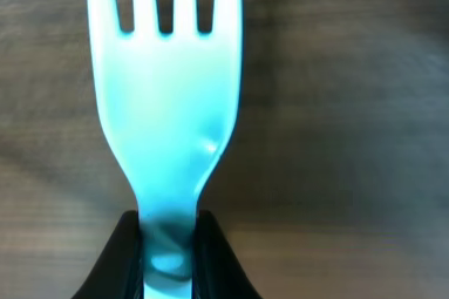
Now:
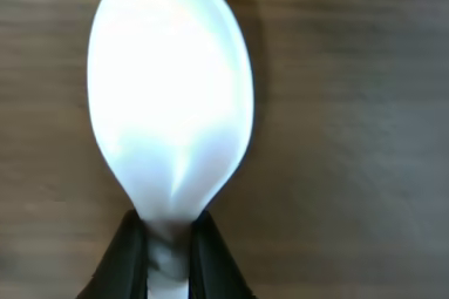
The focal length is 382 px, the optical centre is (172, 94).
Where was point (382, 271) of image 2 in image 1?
[32, 96]
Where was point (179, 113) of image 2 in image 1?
out of view
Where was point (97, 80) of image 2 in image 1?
out of view
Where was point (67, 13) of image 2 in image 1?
out of view
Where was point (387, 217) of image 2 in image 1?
out of view
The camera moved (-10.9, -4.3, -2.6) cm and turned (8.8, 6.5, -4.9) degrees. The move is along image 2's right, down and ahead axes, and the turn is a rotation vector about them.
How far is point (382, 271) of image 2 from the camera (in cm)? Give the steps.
Same point in image 1: (32, 96)
Lens distortion: small
Without the rotation = (32, 96) rotated by (-8.8, -6.5, 4.9) degrees = (-24, 142)
Disparity in x = -24 − 382 = -406 px
Pixels from centre = -24 − 172 = -196 px
Depth = (focal length × move right − pixels from centre × move ahead) / disparity = (382 × (-10.9) − (-196) × (-2.6)) / (-406) = (-4163.8 − 509.6) / (-406) = -4673.4 / (-406) = 11.5 cm
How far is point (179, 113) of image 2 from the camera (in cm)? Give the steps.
Same point in image 1: out of view, so can't triangulate
Estimated depth ≈ 7.6 cm
